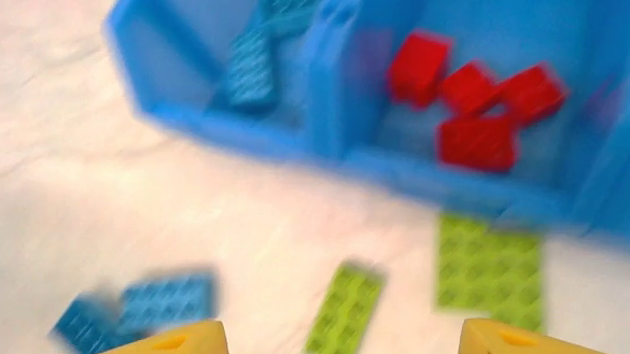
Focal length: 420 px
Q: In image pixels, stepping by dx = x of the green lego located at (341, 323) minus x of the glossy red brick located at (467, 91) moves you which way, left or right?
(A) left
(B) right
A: A
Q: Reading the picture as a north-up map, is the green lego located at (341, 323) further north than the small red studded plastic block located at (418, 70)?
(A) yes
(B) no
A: B
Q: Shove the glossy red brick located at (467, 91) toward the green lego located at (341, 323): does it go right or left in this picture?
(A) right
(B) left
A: B
